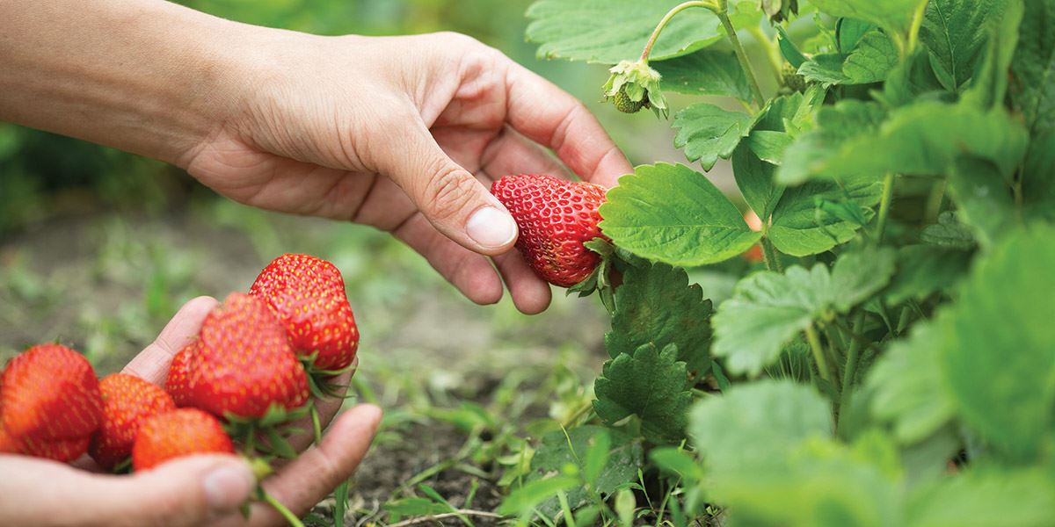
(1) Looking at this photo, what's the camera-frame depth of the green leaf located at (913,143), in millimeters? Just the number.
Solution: 419
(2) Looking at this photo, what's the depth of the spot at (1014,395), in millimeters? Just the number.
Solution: 392
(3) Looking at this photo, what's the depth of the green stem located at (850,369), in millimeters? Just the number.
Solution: 498
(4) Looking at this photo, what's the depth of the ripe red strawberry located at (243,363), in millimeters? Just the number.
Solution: 475
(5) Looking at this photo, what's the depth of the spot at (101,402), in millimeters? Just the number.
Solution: 488
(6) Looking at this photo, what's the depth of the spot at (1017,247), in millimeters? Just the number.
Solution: 389
